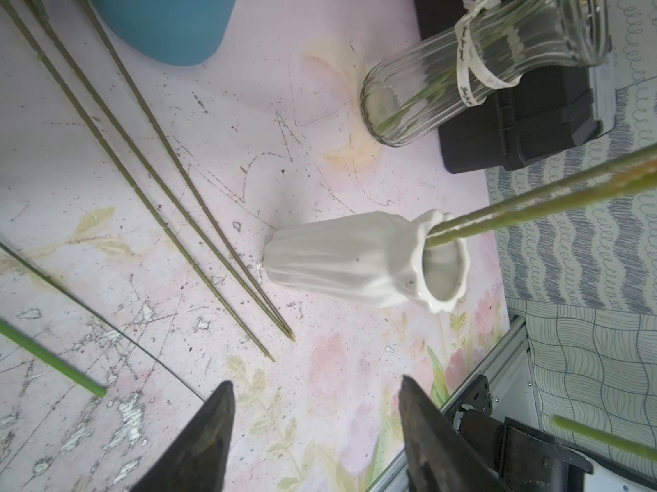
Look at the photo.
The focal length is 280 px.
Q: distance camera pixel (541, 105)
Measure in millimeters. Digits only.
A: 355
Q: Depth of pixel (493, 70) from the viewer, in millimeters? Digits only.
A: 258
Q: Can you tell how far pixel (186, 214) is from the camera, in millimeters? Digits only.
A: 231
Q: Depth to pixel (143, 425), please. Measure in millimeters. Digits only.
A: 215
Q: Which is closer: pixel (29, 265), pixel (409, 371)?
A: pixel (29, 265)
